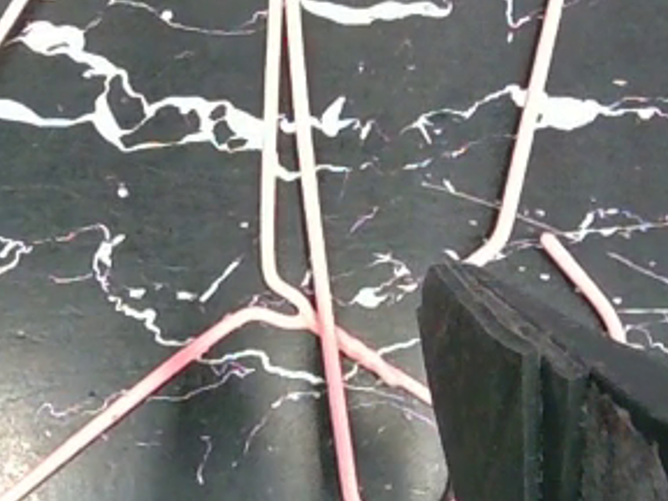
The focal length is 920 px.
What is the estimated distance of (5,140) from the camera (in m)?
0.279

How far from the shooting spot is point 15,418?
26.4 centimetres

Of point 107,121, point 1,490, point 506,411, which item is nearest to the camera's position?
point 506,411

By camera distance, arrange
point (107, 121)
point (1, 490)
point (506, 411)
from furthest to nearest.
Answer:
point (107, 121) > point (1, 490) > point (506, 411)

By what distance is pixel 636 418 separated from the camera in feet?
0.287

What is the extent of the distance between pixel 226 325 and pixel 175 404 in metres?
0.028

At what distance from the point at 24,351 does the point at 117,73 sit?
0.304 feet

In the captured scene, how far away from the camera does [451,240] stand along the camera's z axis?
28.4 cm

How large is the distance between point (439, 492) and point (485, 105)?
0.118m

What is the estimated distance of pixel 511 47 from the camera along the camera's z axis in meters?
0.298

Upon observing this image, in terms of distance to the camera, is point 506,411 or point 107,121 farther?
point 107,121

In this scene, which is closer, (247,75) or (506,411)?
(506,411)

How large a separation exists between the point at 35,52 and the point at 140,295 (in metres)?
0.088

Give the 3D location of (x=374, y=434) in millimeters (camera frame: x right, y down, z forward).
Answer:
(11, 53, 272)

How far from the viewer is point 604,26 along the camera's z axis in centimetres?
30.1

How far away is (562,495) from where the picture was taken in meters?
0.103

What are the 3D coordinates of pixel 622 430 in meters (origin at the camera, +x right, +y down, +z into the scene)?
(0.026, 0.016, 0.089)

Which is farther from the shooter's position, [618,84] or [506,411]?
[618,84]

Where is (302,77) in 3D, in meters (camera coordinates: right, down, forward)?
(-0.010, -0.055, 0.287)

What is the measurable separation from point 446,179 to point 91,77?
0.117 m

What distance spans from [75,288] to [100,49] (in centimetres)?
7.9

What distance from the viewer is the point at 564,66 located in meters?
0.298

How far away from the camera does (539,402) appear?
0.108 metres
